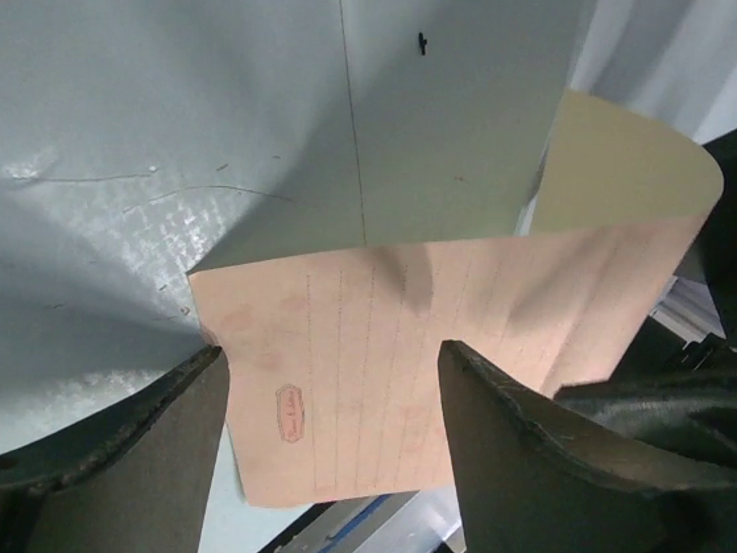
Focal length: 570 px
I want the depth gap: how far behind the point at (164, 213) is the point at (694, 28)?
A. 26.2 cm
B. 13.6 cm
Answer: B. 13.6 cm
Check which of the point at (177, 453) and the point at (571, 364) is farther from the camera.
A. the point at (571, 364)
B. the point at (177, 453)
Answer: A. the point at (571, 364)
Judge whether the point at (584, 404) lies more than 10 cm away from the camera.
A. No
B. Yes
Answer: B. Yes
